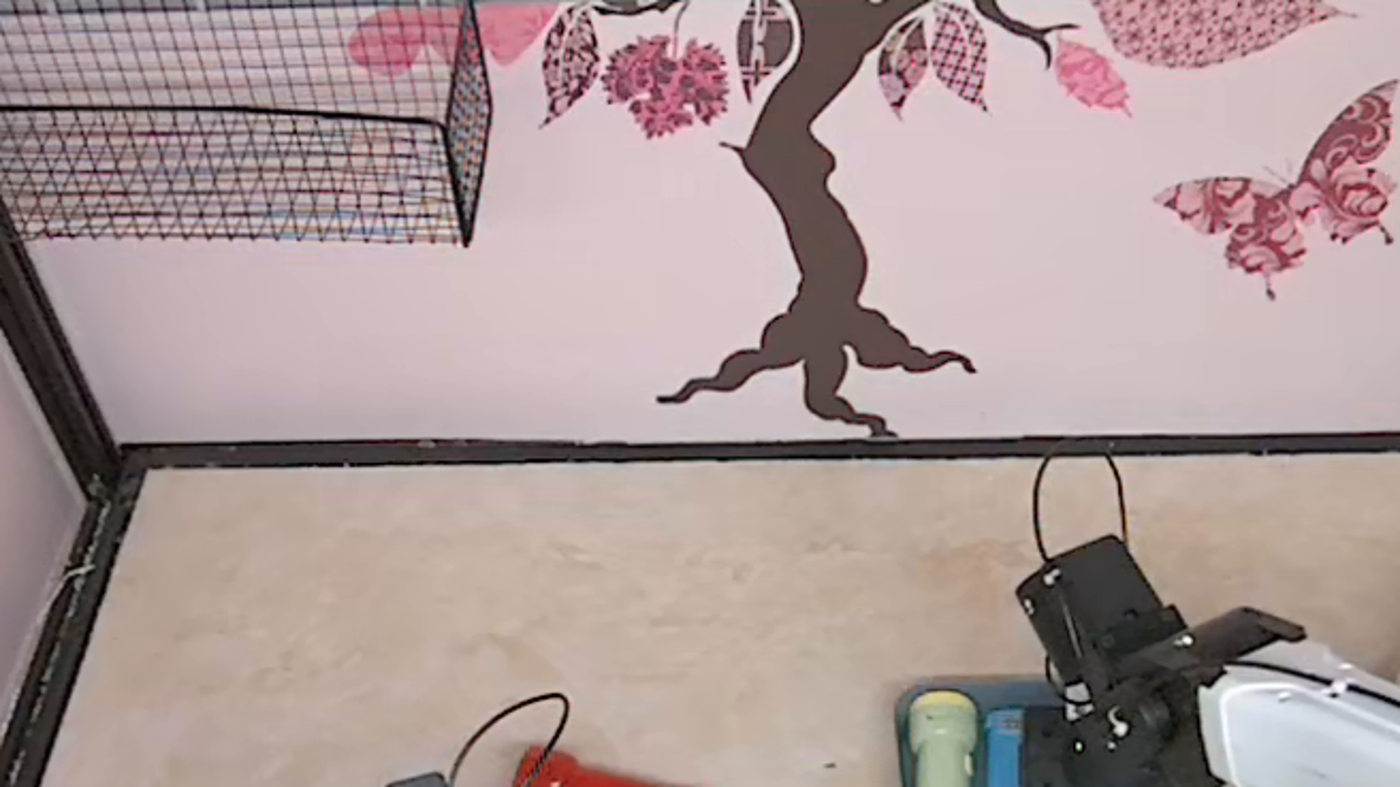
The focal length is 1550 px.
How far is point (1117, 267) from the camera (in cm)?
118.0
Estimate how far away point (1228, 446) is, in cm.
125.1
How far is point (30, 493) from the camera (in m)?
1.184
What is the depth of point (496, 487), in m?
1.230
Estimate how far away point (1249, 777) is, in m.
0.687
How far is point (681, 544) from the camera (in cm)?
118.2
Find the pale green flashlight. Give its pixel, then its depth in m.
(933, 726), 1.020 m
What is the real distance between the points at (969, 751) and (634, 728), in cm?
23.6
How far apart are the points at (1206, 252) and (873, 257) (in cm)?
25.0
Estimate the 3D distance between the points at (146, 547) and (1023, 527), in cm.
67.7
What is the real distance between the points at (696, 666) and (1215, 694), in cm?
49.7
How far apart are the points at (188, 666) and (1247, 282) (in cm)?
83.6
